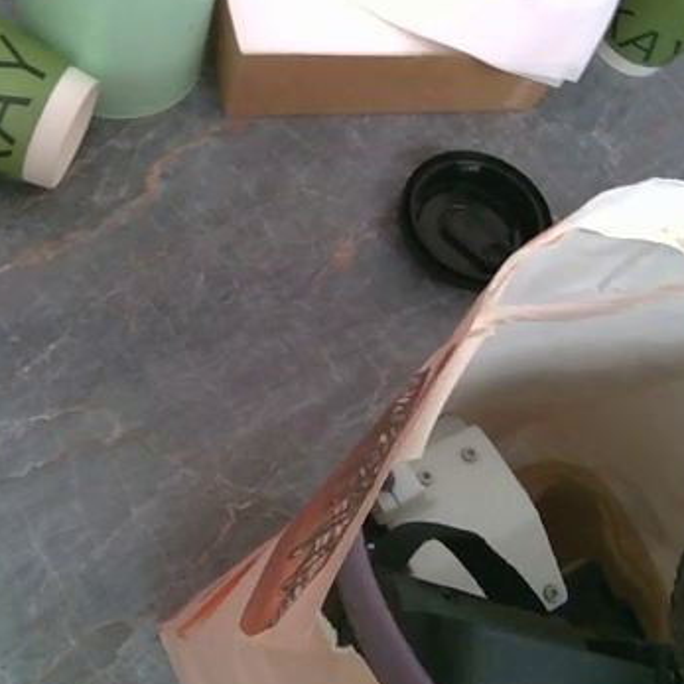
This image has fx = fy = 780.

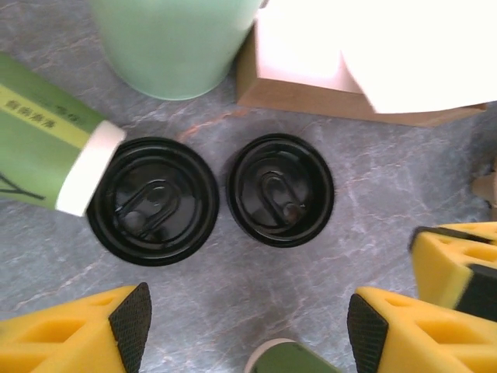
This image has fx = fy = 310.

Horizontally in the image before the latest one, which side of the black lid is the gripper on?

Left

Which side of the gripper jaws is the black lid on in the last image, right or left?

Left

